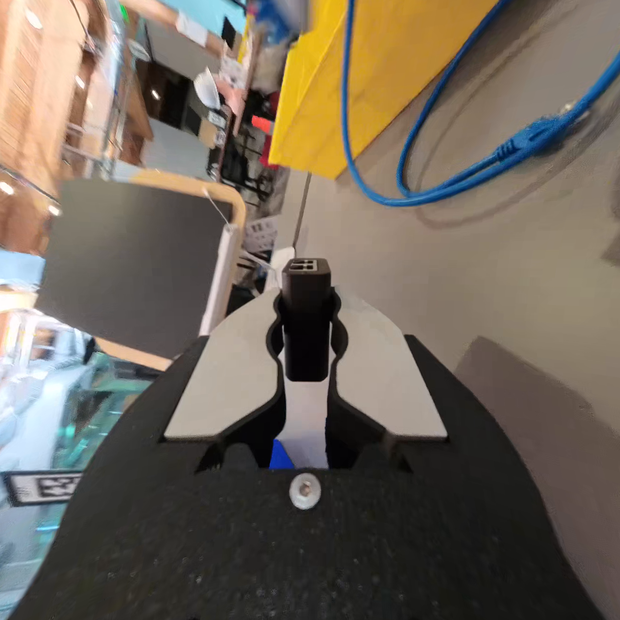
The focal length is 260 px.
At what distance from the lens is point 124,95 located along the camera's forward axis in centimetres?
495.4

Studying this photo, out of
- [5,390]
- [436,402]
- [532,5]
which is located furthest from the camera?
[5,390]

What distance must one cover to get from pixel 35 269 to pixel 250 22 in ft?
11.830

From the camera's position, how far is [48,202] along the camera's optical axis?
4019mm

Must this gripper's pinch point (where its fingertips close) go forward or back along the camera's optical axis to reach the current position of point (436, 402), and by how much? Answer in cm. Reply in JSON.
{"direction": "back", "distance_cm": 7.3}

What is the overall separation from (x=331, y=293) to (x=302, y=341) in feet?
0.084

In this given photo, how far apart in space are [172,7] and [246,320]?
7129 mm

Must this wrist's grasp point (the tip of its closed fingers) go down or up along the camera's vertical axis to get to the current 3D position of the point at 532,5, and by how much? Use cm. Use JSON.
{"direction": "up", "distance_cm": 19.3}

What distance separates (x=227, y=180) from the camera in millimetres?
4298

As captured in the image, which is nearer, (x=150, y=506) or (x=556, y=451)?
(x=150, y=506)

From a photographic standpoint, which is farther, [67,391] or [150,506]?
[67,391]

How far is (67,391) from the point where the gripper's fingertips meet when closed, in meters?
5.824

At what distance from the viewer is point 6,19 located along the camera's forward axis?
8.984 ft

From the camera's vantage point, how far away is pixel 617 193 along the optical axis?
0.387 ft

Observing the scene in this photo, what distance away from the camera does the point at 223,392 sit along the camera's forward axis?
0.073m

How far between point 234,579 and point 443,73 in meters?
0.349

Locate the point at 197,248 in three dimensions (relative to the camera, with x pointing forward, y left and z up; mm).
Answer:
(445, 193, 106)

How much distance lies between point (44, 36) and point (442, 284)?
6538 millimetres

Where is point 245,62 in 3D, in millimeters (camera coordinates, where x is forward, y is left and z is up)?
(2321, 578, 2211)

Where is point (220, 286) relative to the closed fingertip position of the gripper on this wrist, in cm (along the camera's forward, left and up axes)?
(28.9, 14.8, 2.9)

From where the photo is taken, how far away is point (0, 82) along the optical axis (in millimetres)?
2769

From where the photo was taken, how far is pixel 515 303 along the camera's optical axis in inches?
5.76

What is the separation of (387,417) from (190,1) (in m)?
7.122

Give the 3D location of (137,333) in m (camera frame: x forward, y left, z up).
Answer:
(0.465, 0.309, -0.042)

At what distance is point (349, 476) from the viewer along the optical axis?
51 millimetres

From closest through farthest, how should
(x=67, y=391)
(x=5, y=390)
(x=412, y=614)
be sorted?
(x=412, y=614) → (x=5, y=390) → (x=67, y=391)

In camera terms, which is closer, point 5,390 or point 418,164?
point 418,164
